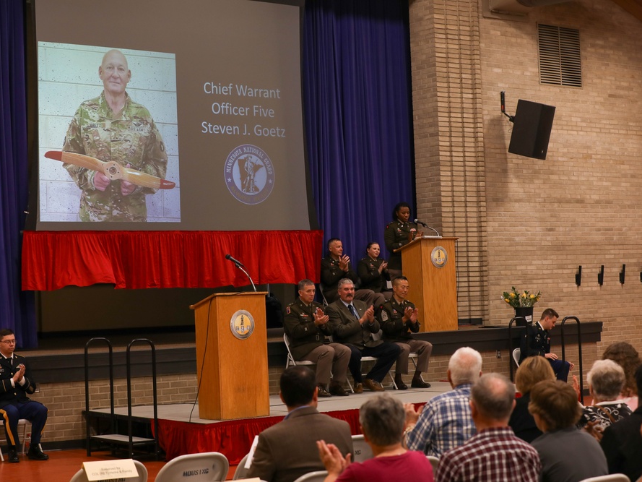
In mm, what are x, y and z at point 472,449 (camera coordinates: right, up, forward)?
(542, -743, 3143)

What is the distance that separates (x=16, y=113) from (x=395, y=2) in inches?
227

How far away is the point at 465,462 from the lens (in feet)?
10.2

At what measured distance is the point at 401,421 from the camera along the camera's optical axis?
3.34 m

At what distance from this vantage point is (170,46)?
34.0 ft

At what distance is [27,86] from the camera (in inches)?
385

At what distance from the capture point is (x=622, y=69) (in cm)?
1416

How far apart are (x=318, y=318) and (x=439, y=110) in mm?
4641

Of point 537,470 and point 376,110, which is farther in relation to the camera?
point 376,110

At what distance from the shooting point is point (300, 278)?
11273 millimetres

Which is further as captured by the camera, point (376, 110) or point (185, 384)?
point (376, 110)

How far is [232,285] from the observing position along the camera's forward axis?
34.8ft

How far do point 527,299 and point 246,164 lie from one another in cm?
422

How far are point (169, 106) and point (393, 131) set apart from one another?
3600mm

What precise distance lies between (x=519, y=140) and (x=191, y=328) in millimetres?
6166

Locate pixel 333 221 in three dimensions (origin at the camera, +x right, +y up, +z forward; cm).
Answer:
(18, 27, 1197)

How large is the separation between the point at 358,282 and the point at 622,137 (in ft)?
18.1

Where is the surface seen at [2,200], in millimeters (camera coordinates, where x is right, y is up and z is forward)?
(-3492, 443, 9620)

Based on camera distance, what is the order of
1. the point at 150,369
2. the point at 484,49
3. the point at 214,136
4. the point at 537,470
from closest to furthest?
the point at 537,470 → the point at 150,369 → the point at 214,136 → the point at 484,49

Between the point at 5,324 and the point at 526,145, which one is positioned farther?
the point at 526,145

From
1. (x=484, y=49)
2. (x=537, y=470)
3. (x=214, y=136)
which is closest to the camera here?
(x=537, y=470)

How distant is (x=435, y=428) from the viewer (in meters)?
4.24

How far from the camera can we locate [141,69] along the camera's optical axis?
10141mm
